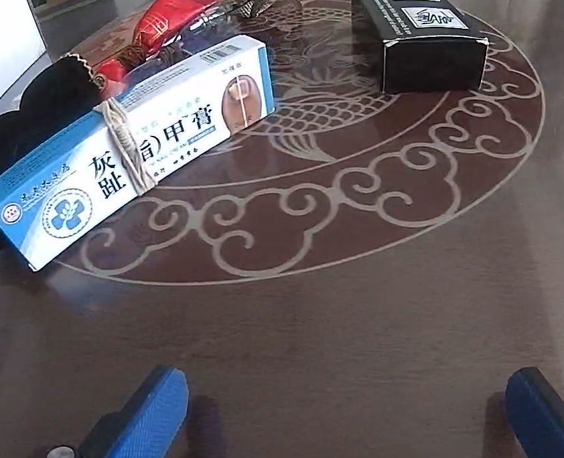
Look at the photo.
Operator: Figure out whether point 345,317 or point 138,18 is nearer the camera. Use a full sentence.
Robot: Depth-wise, of point 138,18 and point 345,317, the nearer is point 345,317.
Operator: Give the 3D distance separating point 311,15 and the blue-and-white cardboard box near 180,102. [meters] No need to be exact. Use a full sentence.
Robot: The straight-line distance between point 311,15 and the blue-and-white cardboard box near 180,102 is 0.18 m.
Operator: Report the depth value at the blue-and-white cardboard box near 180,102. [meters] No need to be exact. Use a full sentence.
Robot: The distance from the camera to the blue-and-white cardboard box near 180,102 is 0.17 m.
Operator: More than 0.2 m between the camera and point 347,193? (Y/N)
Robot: N.
